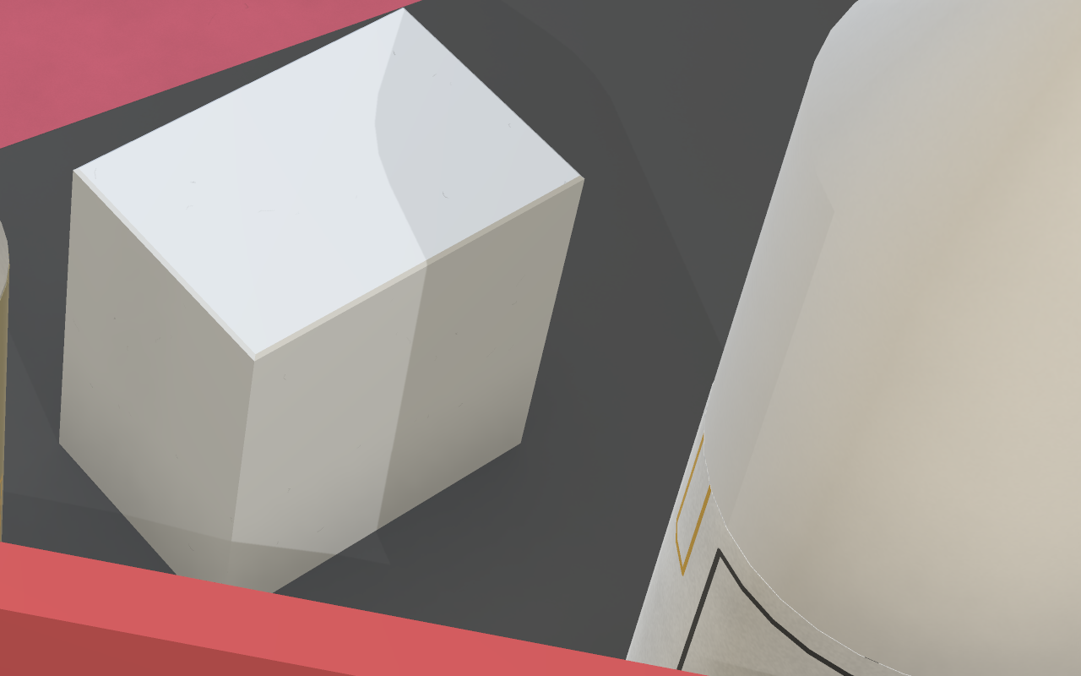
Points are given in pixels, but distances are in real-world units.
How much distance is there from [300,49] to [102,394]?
0.151 m

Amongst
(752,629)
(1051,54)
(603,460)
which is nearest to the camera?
(1051,54)

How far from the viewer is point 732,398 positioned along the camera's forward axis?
482 millimetres

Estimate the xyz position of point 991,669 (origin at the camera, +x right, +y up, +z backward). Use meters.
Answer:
(0.071, -0.052, -0.474)

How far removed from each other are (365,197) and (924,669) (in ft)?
0.603

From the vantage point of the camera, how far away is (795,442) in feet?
1.515

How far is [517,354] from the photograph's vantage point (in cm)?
65.9

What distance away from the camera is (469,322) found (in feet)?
2.076

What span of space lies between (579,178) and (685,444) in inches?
3.92

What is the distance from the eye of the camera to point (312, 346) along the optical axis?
23.33 inches

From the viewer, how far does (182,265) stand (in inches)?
23.31

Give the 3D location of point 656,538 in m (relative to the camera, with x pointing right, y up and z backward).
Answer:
(0.026, -0.045, -0.682)

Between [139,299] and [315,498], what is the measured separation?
2.43 inches

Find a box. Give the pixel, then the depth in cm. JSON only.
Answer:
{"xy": [310, 304], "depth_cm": 59.1}

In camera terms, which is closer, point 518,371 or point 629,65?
point 518,371

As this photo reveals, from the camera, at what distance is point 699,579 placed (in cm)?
50.6

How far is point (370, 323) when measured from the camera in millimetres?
603

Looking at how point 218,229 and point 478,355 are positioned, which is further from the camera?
point 478,355
